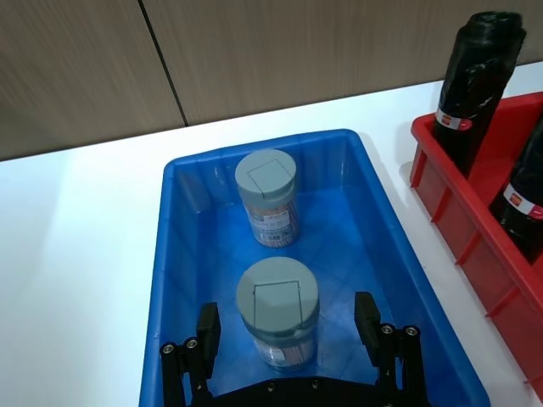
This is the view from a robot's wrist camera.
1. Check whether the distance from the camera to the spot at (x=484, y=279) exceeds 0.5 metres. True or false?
False
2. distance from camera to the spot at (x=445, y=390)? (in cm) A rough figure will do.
Around 18 centimetres
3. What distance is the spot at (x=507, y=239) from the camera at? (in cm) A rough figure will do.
Around 21 centimetres
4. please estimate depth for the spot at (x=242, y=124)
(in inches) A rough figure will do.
Around 18 inches
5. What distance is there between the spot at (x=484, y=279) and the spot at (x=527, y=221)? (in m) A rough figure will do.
Around 0.06 metres
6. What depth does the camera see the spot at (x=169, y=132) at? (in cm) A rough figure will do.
Around 45 centimetres
